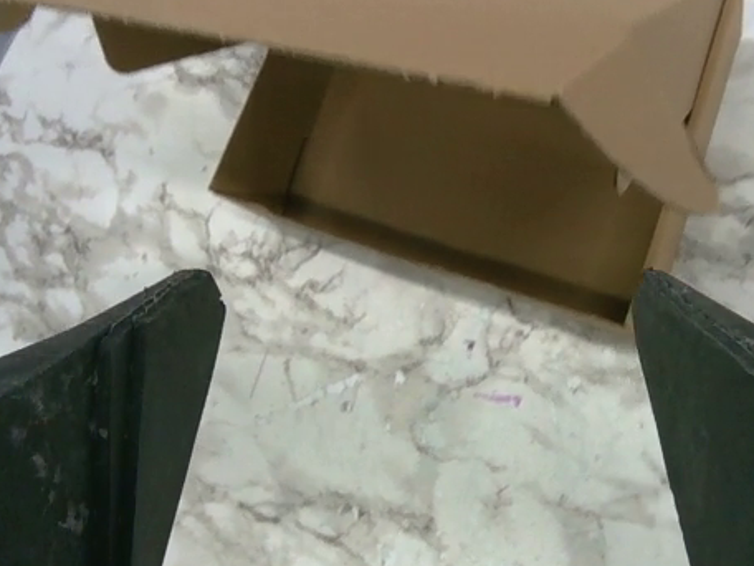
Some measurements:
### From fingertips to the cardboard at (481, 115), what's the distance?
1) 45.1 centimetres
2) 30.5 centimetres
2

